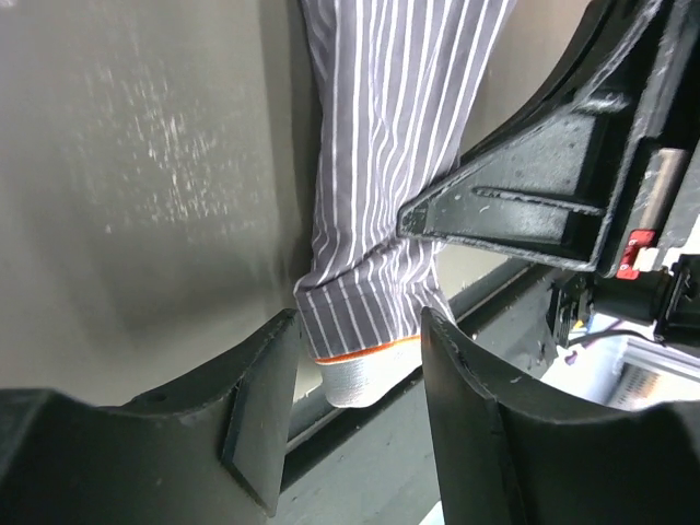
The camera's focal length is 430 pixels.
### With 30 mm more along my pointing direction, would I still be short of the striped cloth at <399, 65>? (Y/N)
Y.

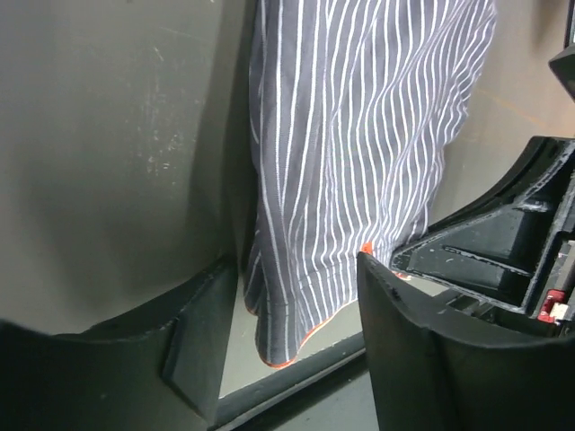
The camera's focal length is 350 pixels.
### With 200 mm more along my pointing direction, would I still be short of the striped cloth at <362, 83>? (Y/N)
N.

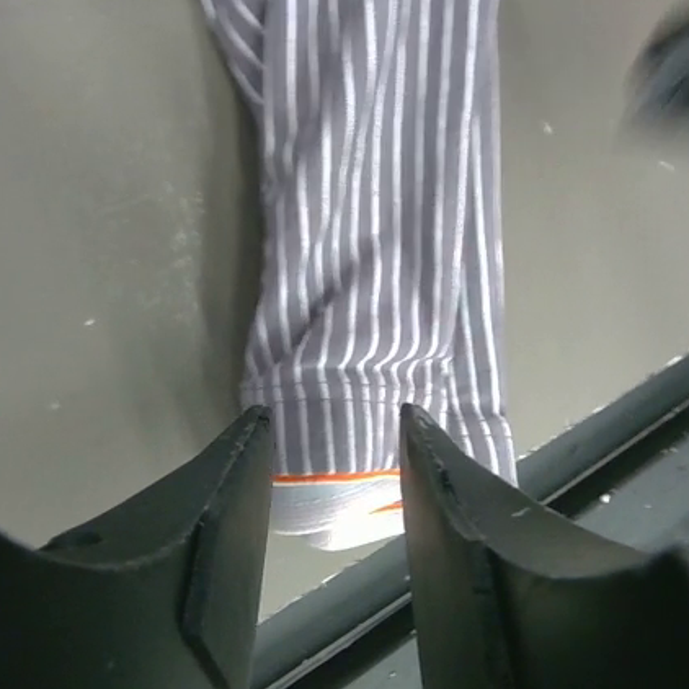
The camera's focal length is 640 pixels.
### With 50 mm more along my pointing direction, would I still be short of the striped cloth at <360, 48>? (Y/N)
Y.

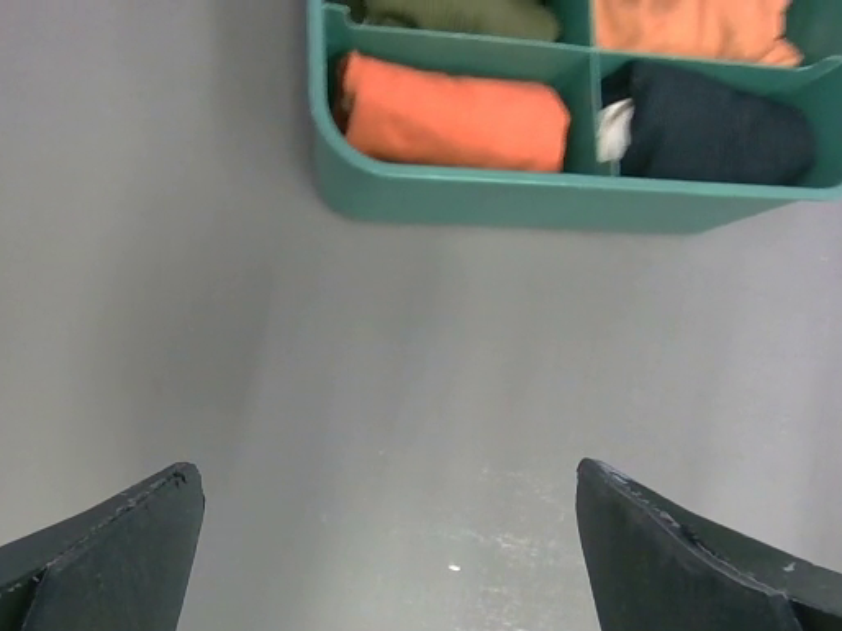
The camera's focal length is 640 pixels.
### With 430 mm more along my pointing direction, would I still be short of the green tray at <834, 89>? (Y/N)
N.

